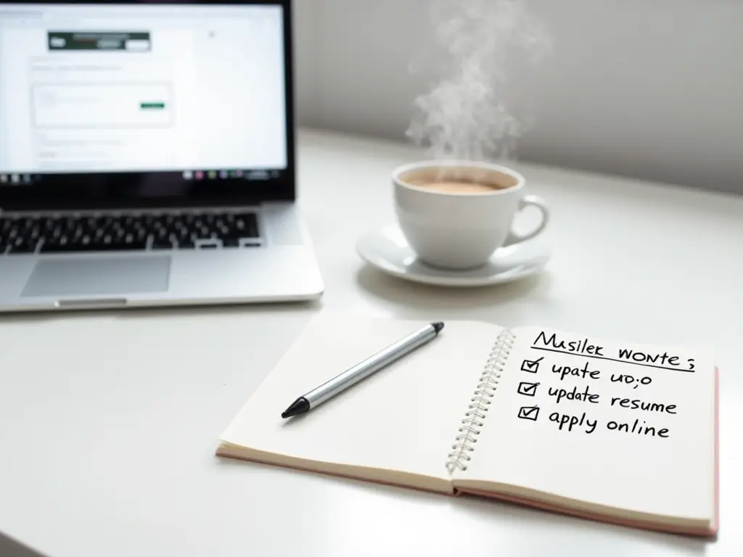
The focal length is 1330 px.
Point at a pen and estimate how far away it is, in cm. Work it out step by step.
Pixel: (363, 369)
Edges: (282, 416), (442, 323)
Apparent size = √((442 − 282)² + (416 − 323)²) = 185 px
Real size ≈ 11.6 cm
Depth = focal length × real size / apparent size = 1330 × 11.6 / 185 = 83.4 cm
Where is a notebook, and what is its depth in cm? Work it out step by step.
Pixel: (502, 420)
Edges: (249, 397), (714, 442)
Apparent size = √((714 − 249)² + (442 − 397)²) = 467 px
Real size ≈ 27.4 cm
Depth = focal length × real size / apparent size = 1330 × 27.4 / 467 = 78.0 cm
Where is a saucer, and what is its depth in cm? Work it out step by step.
Pixel: (420, 272)
Edges: (358, 252), (543, 267)
Apparent size = √((543 − 358)² + (267 − 252)²) = 186 px
Real size ≈ 14.3 cm
Depth = focal length × real size / apparent size = 1330 × 14.3 / 186 = 102.3 cm
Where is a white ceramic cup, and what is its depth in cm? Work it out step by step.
Pixel: (461, 212)
Edges: (395, 208), (548, 215)
Apparent size = √((548 − 395)² + (215 − 208)²) = 153 px
Real size ≈ 11.5 cm
Depth = focal length × real size / apparent size = 1330 × 11.5 / 153 = 100.0 cm
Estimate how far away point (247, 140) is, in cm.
111.1
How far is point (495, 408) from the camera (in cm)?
79.3
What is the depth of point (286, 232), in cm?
106.5
